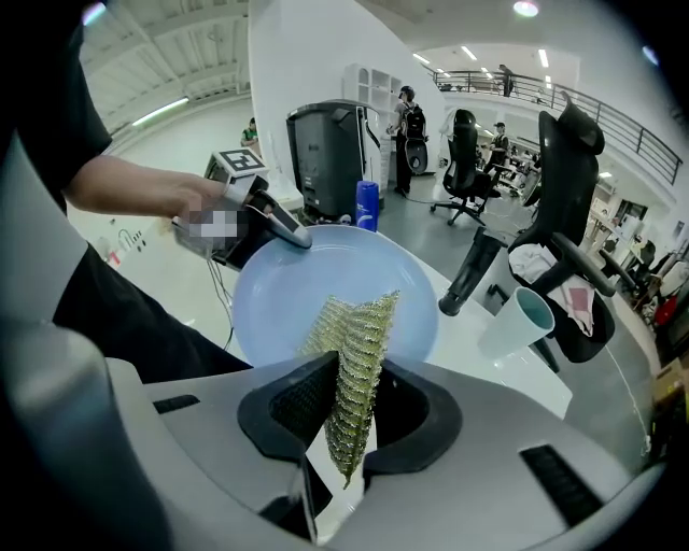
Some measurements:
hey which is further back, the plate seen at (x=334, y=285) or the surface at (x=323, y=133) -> surface at (x=323, y=133)
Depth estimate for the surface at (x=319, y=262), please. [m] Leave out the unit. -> 0.253
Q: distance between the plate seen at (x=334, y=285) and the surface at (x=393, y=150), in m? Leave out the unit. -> 2.753
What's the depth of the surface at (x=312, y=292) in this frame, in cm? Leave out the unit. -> 23.0
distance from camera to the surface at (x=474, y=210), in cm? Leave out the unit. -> 155.7
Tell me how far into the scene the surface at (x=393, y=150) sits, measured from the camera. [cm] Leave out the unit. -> 210.2
